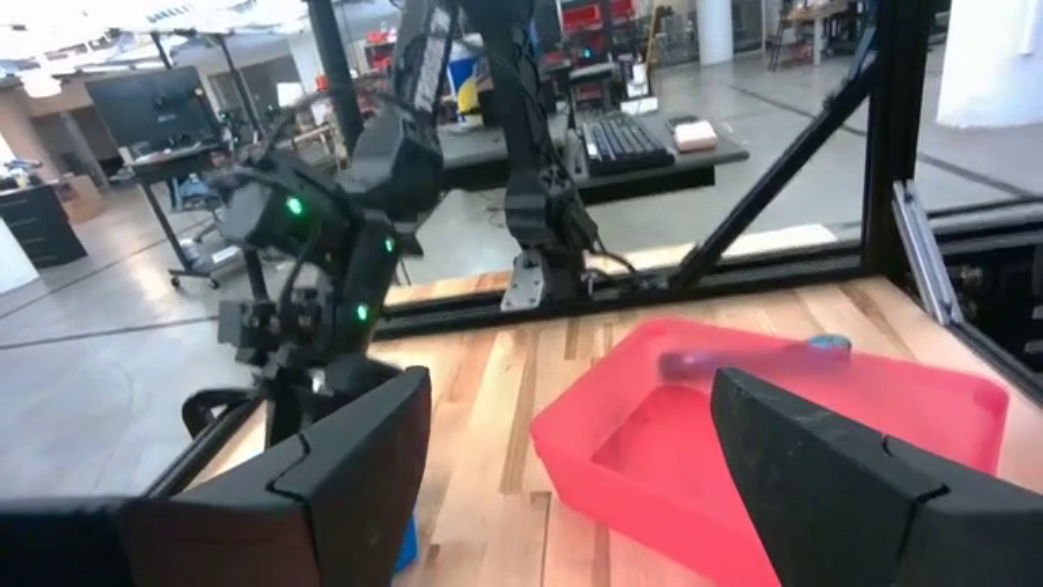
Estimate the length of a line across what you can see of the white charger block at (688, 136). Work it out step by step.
Real size ≈ 7.7 cm
Edges: (673, 139), (714, 133)
Size in pixels = √((714 - 673)² + (139 - 133)²) = 41 px
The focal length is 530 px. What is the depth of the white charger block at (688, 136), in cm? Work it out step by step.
Depth = focal length × real size / size in pixels = 530 × 7.7 / 41 = 99.5 cm
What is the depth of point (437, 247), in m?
3.432
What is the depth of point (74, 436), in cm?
234.5
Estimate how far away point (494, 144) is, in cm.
105.7
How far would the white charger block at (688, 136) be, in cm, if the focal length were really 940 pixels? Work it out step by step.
Depth = focal length × real size / size in pixels = 940 × 7.7 / 41 = 176.5 cm
